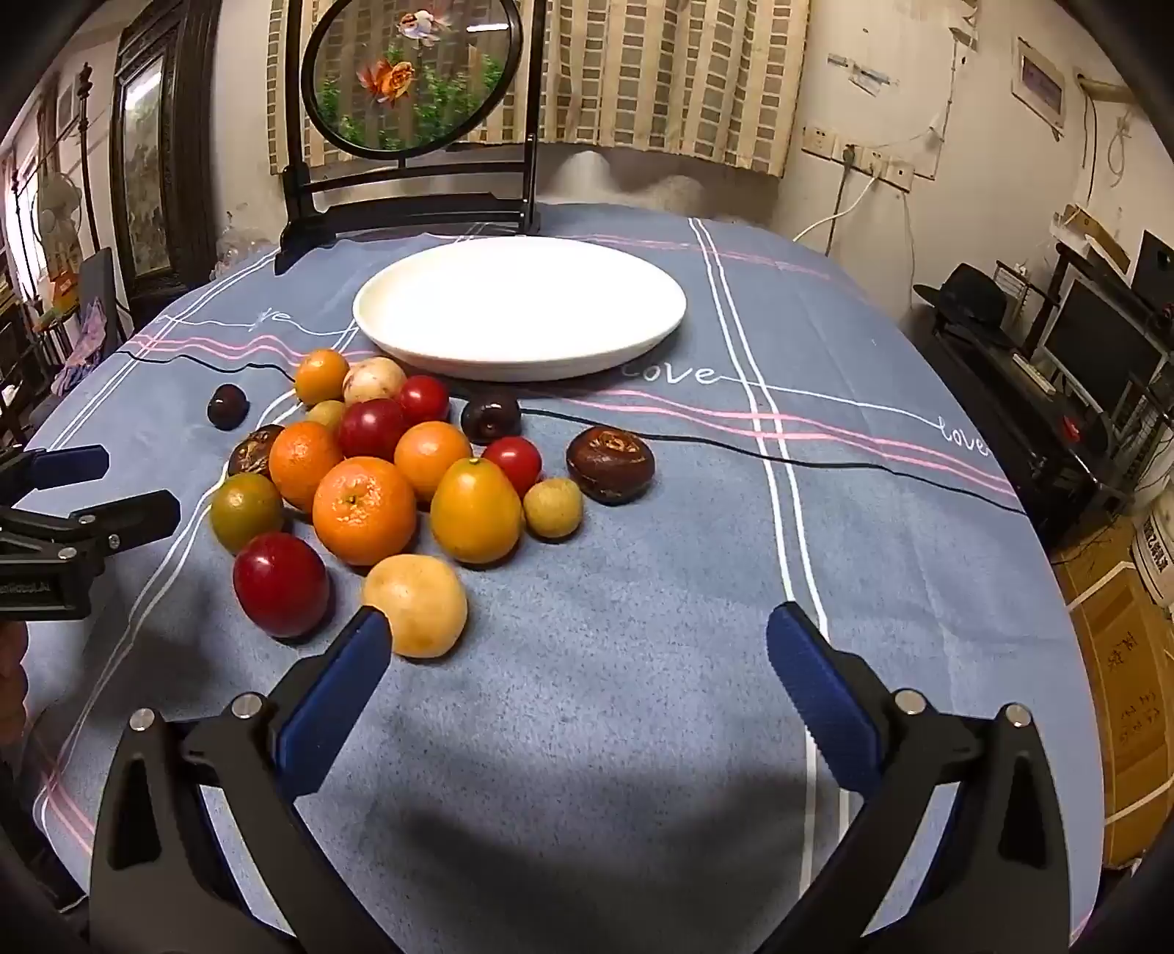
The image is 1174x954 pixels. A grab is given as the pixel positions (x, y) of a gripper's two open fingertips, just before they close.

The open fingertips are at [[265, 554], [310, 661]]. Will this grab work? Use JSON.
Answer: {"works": true}

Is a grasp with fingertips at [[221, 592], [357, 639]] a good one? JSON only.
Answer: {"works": true}

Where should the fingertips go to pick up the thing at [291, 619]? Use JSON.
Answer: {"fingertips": [[243, 647], [343, 550]]}

